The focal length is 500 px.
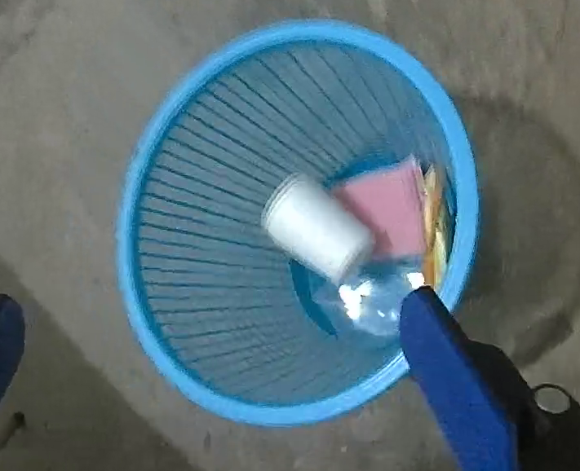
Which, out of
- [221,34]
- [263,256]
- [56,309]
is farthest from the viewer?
[56,309]

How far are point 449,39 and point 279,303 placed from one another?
0.994 ft

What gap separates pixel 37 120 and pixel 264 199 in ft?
1.99

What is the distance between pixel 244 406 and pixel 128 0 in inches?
27.58

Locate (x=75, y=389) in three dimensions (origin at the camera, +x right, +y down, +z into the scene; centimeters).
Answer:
(-29.6, 23.0, 65.3)

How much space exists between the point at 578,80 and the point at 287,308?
1.106ft

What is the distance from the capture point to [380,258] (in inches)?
16.77

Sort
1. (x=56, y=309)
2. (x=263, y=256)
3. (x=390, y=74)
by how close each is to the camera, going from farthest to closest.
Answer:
(x=56, y=309)
(x=263, y=256)
(x=390, y=74)

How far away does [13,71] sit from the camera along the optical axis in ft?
2.95

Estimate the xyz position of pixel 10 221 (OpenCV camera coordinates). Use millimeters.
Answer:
(-499, -15, 806)

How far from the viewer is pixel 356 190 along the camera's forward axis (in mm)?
433

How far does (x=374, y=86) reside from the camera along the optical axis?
0.31 m

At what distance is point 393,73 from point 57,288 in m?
0.63

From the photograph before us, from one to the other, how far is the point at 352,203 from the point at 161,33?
0.43 metres

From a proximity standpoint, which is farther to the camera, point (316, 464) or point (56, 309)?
point (56, 309)

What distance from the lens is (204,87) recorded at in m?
0.32

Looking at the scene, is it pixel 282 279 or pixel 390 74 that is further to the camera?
pixel 282 279

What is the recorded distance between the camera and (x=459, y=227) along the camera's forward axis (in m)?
0.22

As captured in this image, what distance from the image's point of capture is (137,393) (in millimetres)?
596

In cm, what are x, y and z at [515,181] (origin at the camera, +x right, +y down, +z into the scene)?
(20.1, -4.2, 41.4)

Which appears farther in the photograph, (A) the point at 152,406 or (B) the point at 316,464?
(A) the point at 152,406

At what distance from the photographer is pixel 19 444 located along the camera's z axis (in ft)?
2.30

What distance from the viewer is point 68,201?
72.1cm
